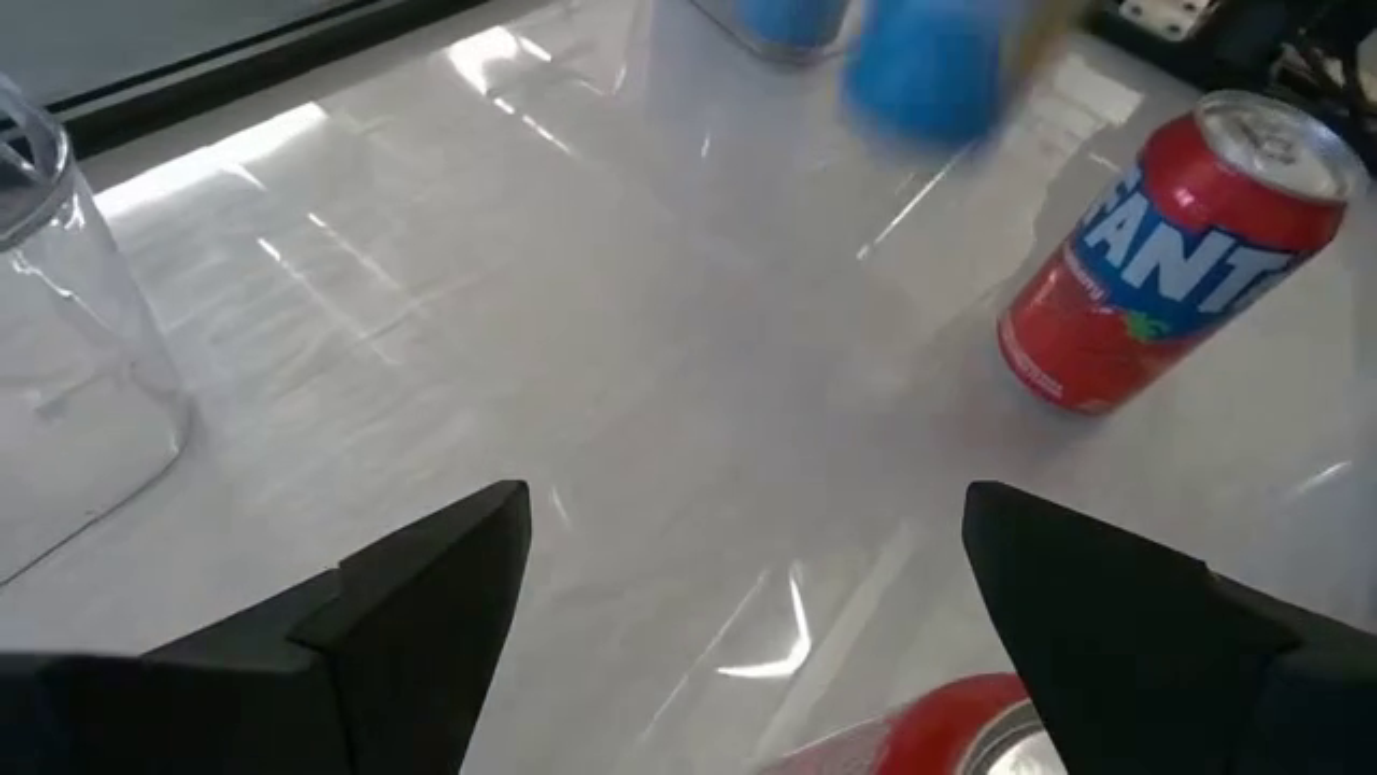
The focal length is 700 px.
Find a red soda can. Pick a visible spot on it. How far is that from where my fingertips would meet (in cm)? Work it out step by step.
Where the fingertips would meet: pixel (758, 516), depth ≈ 11.0 cm
Red soda can: pixel (1227, 205), depth ≈ 21.6 cm
Forward = object depth − fingertip depth = 21.6 − 11.0 = 10.6 cm
Right of the fingertips ≈ 15.7 cm
Down from the fingertips ≈ -7.8 cm
Distance = √(forward² + right² + down²) = √(10.6² + 15.7² + (-7.8)²) = 20.5 cm
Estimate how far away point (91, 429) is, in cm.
22.0
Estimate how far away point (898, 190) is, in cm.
37.1
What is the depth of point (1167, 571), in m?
0.07
